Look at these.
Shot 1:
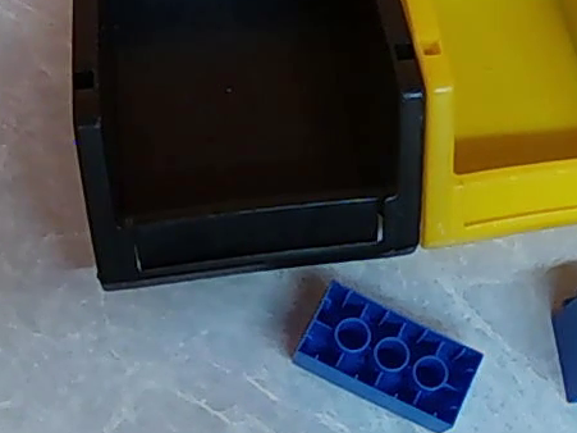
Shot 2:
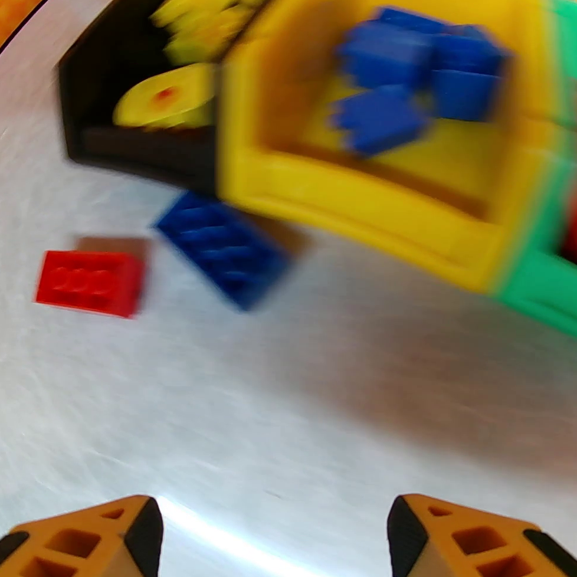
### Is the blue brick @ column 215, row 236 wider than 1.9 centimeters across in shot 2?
yes

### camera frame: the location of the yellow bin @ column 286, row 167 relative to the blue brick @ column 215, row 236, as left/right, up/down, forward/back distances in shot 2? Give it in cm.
right: 3.2, up: 2.3, back: 3.2

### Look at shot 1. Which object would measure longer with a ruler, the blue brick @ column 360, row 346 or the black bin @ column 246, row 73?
black bin

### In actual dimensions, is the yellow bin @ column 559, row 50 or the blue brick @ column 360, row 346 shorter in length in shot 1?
blue brick

